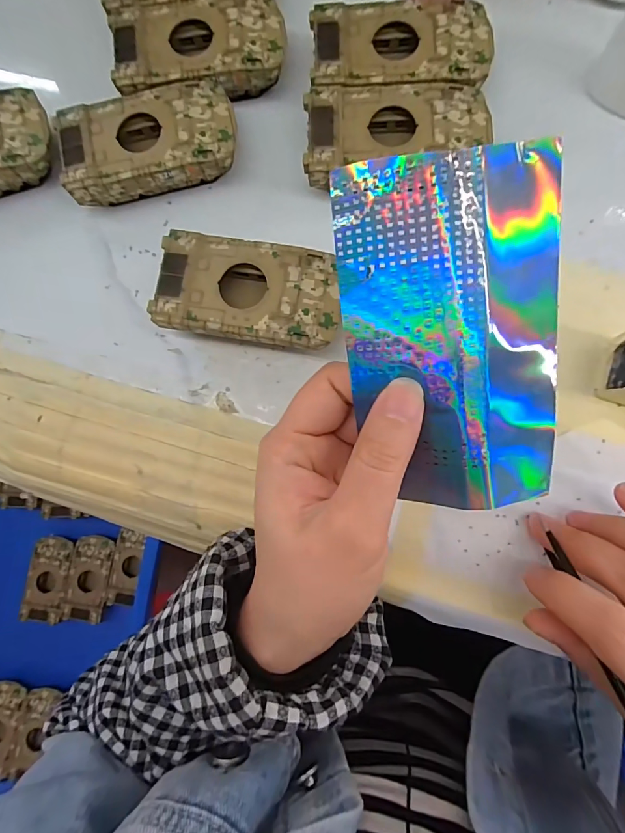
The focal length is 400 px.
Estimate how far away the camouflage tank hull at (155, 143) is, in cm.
23.1
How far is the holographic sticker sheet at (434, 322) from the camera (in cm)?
14.2
